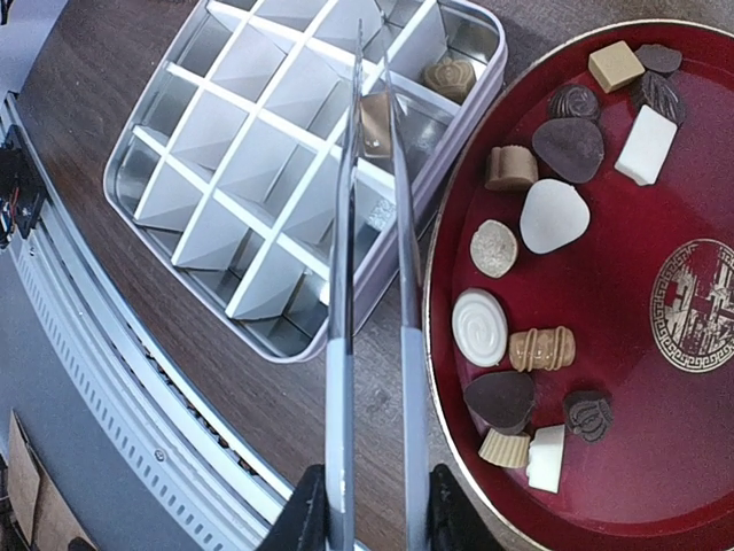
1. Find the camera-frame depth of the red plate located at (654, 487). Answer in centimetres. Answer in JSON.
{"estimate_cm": 15.7}
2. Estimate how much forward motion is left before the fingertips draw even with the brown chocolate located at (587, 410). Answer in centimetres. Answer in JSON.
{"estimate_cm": 5.6}
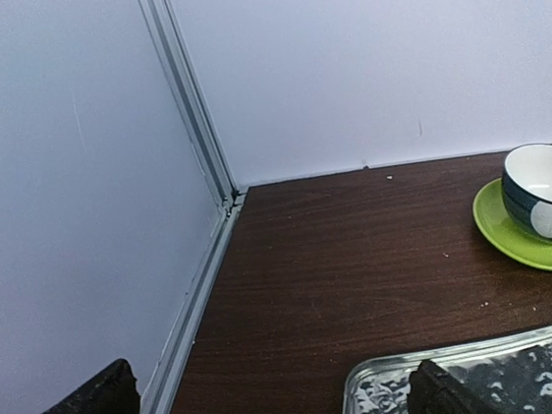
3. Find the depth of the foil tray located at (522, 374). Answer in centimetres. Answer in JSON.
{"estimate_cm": 16.3}
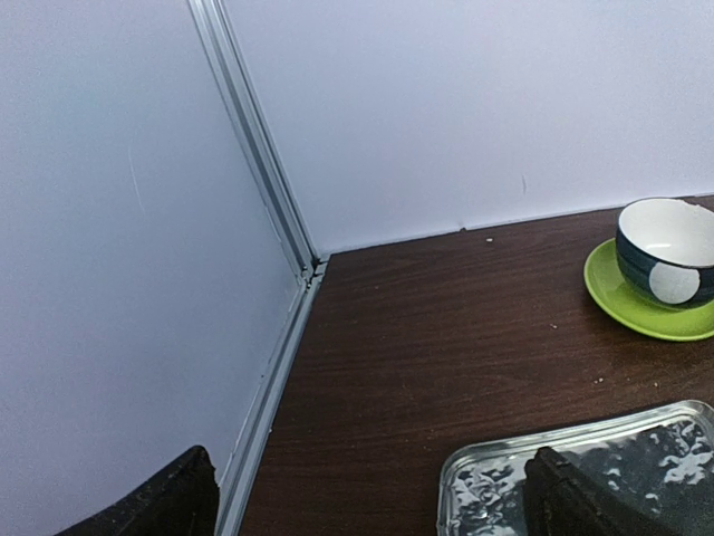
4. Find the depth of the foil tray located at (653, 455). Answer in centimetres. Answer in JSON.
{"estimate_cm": 16.6}
